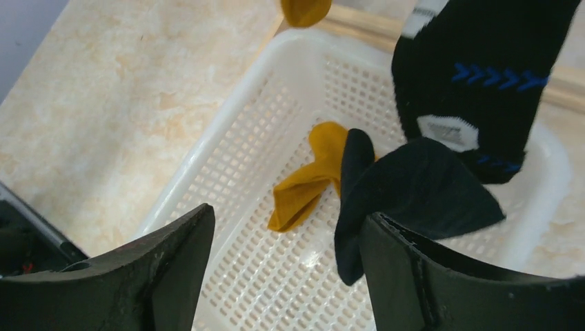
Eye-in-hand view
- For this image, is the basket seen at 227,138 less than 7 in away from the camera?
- no
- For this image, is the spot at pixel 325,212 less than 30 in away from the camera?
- yes
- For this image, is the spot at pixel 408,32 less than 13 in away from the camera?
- yes
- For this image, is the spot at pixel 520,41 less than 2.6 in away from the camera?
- no
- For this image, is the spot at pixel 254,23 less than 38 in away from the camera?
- yes
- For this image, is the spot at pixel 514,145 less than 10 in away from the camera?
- yes
